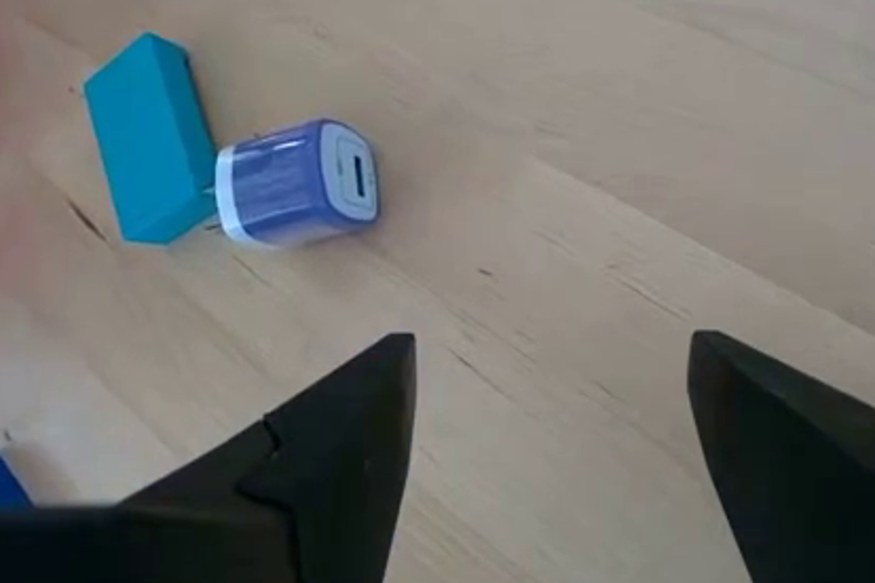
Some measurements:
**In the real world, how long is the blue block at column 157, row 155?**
close to 6.7 cm

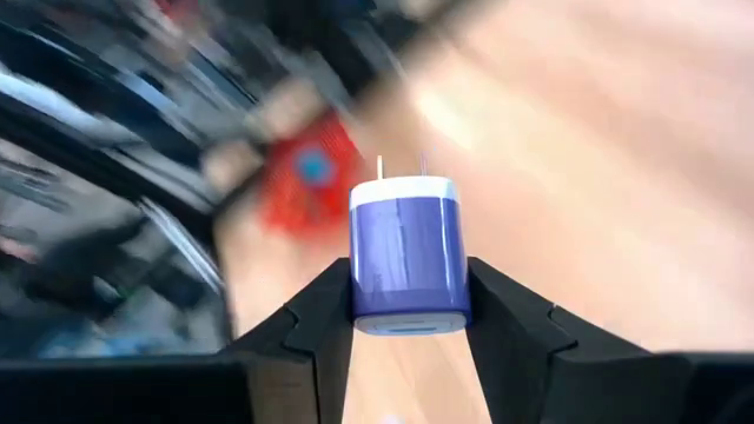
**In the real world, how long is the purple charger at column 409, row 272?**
close to 4.3 cm

